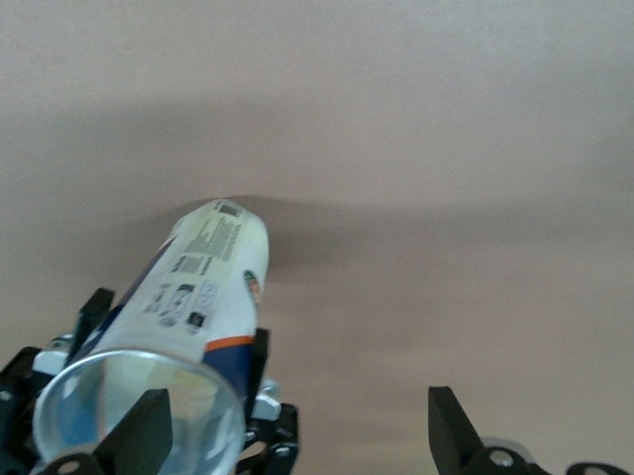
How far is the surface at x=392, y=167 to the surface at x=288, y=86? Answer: 9.6 centimetres
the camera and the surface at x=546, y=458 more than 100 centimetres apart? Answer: no
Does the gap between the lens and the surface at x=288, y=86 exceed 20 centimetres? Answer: yes
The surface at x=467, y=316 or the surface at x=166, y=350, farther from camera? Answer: the surface at x=467, y=316
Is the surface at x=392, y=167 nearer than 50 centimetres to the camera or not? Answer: yes
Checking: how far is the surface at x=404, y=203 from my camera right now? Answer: 33.9 centimetres
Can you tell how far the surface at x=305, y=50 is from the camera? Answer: 29.8 centimetres
